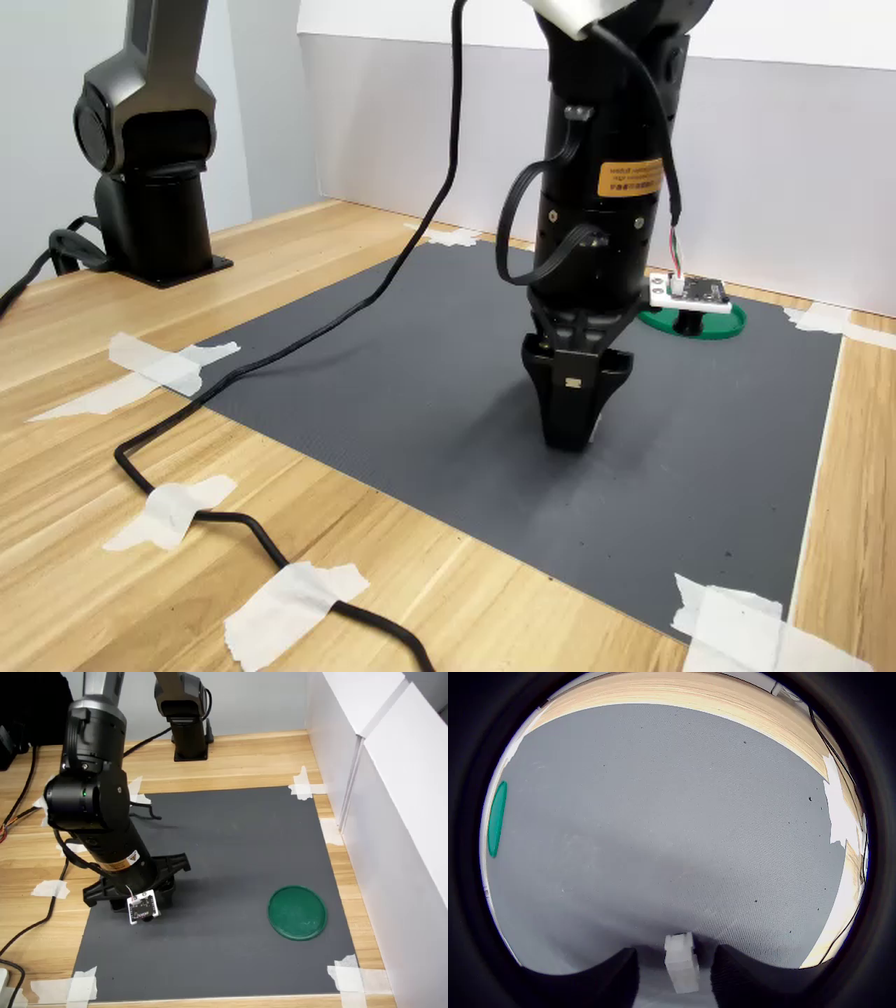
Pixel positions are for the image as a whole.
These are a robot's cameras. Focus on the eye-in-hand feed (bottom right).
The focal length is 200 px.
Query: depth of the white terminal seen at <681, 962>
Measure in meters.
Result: Looks like 0.060m.
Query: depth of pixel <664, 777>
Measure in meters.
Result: Looks like 0.083m.
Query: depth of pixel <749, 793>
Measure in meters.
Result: Looks like 0.081m.
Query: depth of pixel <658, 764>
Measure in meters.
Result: Looks like 0.084m.
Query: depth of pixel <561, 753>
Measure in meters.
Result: Looks like 0.087m.
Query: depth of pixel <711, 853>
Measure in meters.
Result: Looks like 0.082m.
